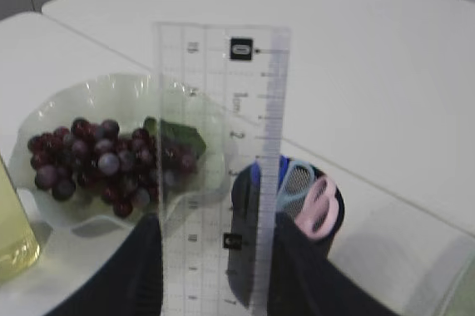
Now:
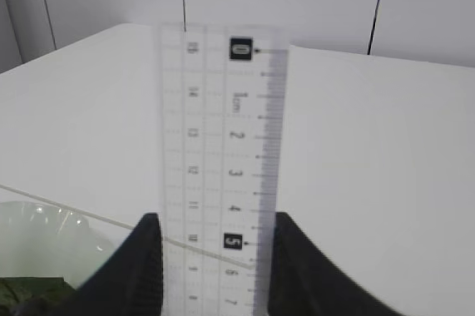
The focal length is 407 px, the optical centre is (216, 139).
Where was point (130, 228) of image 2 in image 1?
[230, 109]
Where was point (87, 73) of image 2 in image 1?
out of view
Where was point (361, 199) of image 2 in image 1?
[406, 117]
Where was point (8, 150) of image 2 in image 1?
[142, 40]
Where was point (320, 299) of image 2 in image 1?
on the gripper
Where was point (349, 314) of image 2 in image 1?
on the gripper
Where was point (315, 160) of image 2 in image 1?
[378, 83]
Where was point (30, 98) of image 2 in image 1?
out of view
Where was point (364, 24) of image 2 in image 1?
out of view
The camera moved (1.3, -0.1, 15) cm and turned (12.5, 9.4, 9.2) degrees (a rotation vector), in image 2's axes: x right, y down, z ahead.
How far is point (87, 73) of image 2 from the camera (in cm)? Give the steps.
In image 1: out of view, so can't triangulate
Depth by eye ≈ 71.8 cm
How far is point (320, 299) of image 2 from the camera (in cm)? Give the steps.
In image 1: it moves with the camera, so can't triangulate
Depth by eye ≈ 7.5 cm
